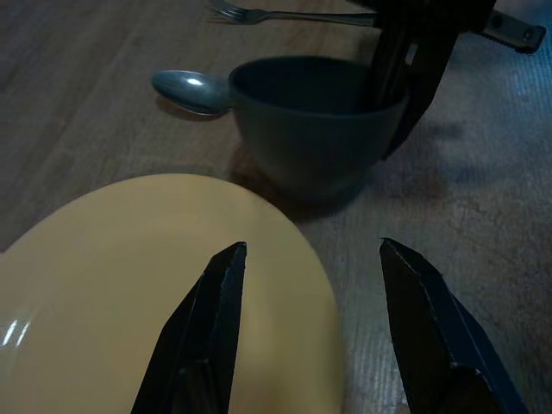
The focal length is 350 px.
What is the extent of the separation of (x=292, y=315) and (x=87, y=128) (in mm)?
224

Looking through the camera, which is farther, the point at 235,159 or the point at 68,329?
the point at 235,159

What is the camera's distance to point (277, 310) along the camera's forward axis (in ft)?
0.615

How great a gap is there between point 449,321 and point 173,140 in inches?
9.45

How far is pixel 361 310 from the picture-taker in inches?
7.63

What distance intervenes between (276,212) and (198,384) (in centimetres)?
15.1

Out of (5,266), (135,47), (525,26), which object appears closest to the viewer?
(525,26)

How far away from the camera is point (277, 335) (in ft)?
0.593

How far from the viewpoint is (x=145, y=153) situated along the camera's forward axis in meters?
0.265

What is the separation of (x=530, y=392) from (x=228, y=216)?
18.1 cm

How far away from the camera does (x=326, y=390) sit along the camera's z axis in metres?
0.167

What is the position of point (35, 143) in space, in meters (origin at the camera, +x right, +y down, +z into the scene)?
(-0.194, -0.050, 0.280)

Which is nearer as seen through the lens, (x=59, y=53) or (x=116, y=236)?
(x=116, y=236)

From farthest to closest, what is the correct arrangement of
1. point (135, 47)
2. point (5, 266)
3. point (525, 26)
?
1. point (135, 47)
2. point (5, 266)
3. point (525, 26)

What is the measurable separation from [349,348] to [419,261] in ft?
0.364

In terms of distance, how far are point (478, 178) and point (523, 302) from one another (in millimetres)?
82

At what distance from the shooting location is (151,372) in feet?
0.212

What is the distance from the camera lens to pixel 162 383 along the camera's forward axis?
6.2 cm

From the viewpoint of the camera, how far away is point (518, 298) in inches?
7.48

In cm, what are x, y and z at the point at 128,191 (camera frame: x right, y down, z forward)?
(-9.9, -1.0, 23.2)

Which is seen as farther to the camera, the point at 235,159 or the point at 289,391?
the point at 235,159

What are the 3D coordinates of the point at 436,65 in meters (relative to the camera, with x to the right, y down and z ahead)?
(0.079, -0.070, 0.175)

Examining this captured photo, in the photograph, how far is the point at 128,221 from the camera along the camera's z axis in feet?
0.737
